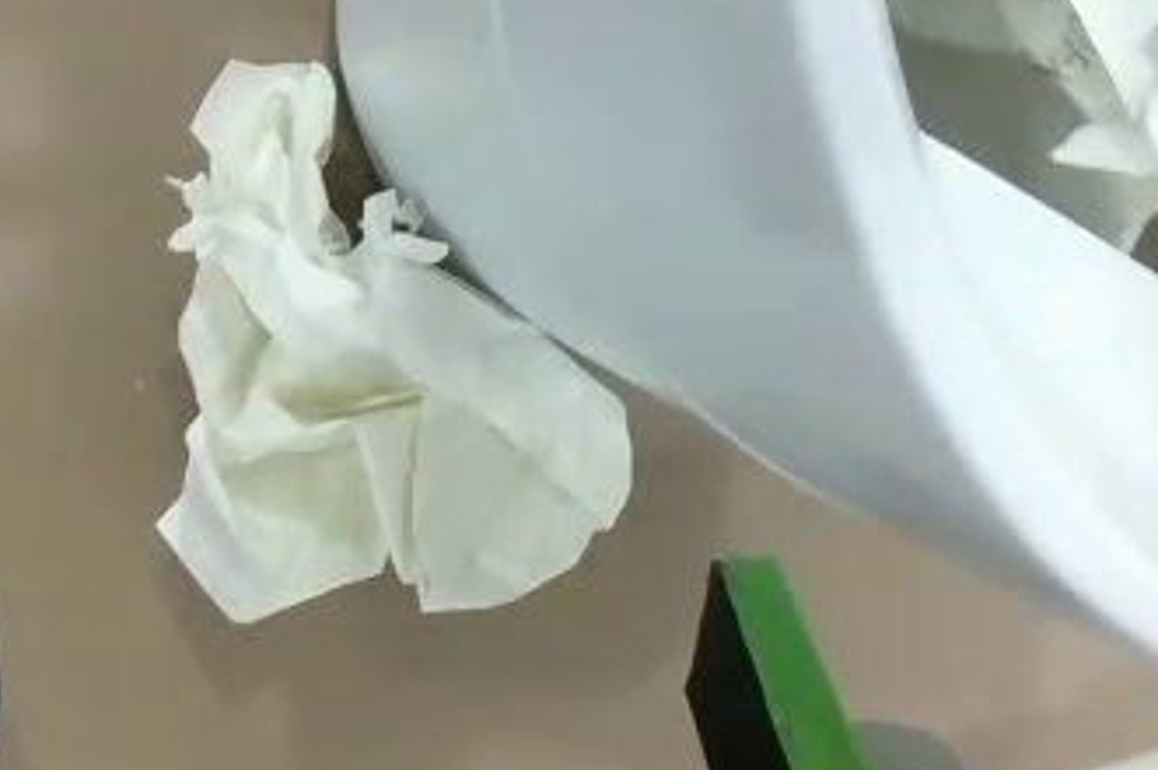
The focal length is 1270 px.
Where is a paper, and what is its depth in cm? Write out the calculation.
Position in the image: (383, 421)
Endpoints: (179, 232), (503, 600)
Size in the image = √((503 - 179)² + (600 - 232)²) = 490 px
Physical size ≈ 6.4 cm
Distance = focal length · physical size / size in the image = 1270 · 6.4 / 490 = 16.6 cm
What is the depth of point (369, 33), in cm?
16.0
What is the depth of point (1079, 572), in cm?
6.2
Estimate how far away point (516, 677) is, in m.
0.20
